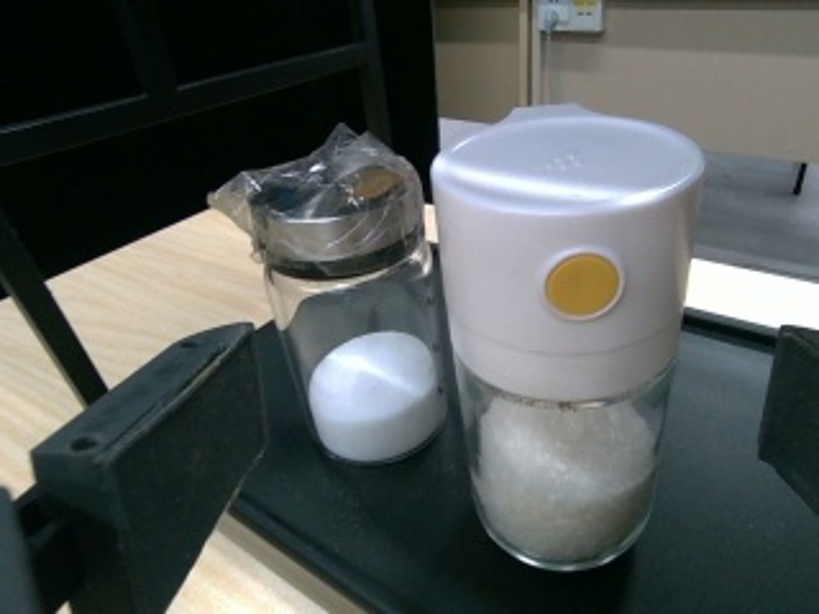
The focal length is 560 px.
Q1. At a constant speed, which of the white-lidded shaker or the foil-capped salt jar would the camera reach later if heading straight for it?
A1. The foil-capped salt jar

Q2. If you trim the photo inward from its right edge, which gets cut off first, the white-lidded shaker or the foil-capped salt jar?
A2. The white-lidded shaker

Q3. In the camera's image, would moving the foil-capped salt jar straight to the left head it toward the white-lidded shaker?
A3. No

